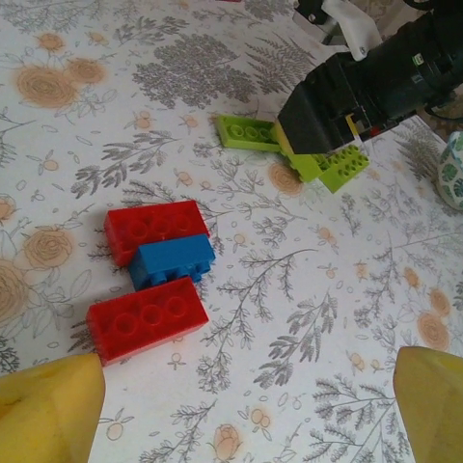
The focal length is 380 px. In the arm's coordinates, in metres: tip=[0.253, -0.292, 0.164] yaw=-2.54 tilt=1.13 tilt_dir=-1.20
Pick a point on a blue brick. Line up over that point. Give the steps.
Blue brick: pixel (171, 260)
Going straight down, the gripper lands at: (130, 441)
Offset right in the picture ~ 0.002 m
Offset up in the picture ~ 0.095 m
Picture right, in the arm's axes = (cos(yaw), sin(yaw)) = (cos(-2.54), sin(-2.54)) = (-0.824, -0.566)
Picture up, in the arm's axes = (-sin(yaw), cos(yaw)) = (0.566, -0.824)
Move = offset right * picture right + offset up * picture up = 0.002 * (-0.824, -0.566) + 0.095 * (0.566, -0.824) = (0.052, -0.079) m
Target = tip + move = (0.253, -0.292) + (0.052, -0.079) = (0.305, -0.371) m
Distance to move = sqrt(0.052**2 + (-0.079)**2) = 0.095 m
Lined up before moving (within 0.02 m)? 0.095 >= 0.02, so no
